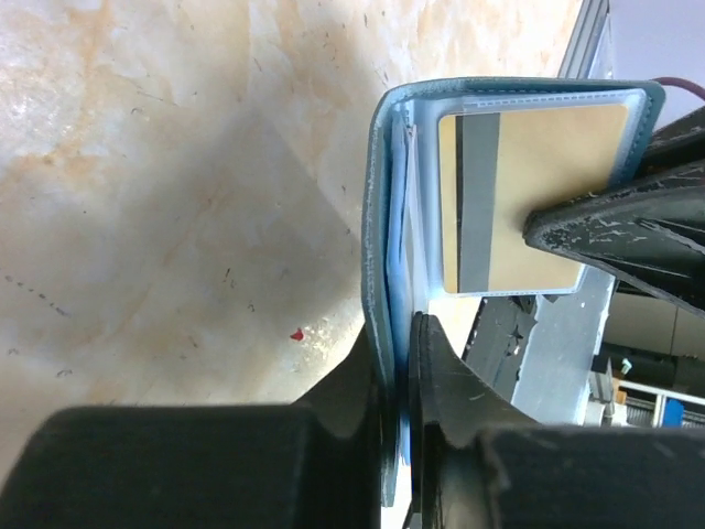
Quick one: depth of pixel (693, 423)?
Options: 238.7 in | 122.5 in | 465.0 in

122.5 in

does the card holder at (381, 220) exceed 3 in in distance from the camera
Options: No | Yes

Yes

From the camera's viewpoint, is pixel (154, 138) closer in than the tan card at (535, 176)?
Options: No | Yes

Yes

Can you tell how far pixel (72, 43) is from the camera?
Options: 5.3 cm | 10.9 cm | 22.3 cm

10.9 cm

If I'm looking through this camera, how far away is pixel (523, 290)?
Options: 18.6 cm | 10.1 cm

18.6 cm

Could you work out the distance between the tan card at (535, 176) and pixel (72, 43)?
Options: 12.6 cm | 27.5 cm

12.6 cm

